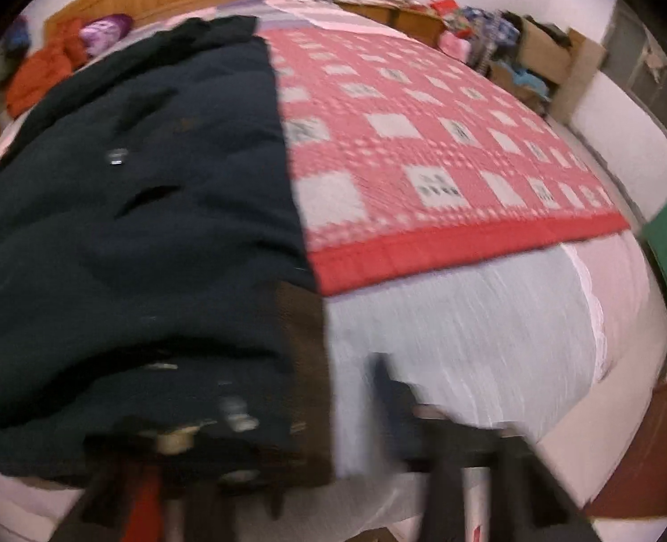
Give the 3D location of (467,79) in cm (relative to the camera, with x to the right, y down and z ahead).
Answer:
(26.6, -38.6, 39.8)

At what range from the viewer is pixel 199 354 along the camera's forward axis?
89 millimetres

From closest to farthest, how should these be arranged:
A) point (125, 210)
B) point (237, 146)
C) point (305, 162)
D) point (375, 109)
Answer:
point (125, 210) < point (237, 146) < point (305, 162) < point (375, 109)

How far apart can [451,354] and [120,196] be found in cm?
20.4

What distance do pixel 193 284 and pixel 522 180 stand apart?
0.287m

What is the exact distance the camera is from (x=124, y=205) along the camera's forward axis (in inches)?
4.70

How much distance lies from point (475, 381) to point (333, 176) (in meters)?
0.145

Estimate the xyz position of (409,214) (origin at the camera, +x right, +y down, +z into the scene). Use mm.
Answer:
(46, -34, 159)

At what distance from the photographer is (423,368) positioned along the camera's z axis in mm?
117

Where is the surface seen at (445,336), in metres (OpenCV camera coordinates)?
(0.056, 0.032, 0.126)

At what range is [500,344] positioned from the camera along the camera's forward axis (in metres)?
0.128

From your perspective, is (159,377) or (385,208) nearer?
(159,377)

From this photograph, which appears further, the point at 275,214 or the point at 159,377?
the point at 275,214

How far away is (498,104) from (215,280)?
50.2 cm

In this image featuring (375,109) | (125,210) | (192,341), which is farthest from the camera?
(375,109)

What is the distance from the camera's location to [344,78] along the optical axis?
0.875 ft

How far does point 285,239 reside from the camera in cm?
12.3

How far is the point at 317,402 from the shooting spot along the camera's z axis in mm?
90

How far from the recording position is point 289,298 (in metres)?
0.111

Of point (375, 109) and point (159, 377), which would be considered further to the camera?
point (375, 109)

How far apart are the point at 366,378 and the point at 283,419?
0.047 m

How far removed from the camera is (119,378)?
75 mm

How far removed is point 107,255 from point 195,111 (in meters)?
0.133
